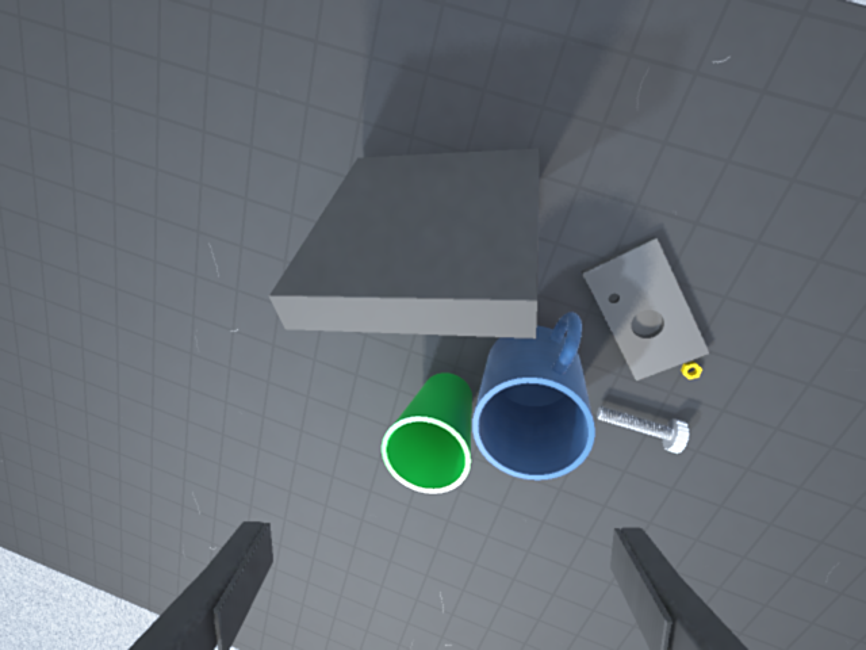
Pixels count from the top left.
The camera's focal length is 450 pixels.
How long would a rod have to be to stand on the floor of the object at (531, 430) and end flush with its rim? 10 cm.
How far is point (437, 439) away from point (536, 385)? 11 cm.
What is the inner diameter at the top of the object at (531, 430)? 8 cm.
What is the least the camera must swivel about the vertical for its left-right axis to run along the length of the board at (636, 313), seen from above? 59°.
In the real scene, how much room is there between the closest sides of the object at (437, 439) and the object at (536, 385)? 1 cm.
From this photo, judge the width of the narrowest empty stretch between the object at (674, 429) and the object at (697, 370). 4 cm.
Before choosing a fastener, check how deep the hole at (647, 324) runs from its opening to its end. 1 cm.
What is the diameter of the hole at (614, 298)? 1 cm.
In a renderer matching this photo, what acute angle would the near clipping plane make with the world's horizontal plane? 24°.
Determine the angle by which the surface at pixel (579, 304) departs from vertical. 90°.
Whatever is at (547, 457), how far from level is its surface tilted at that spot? 90°.
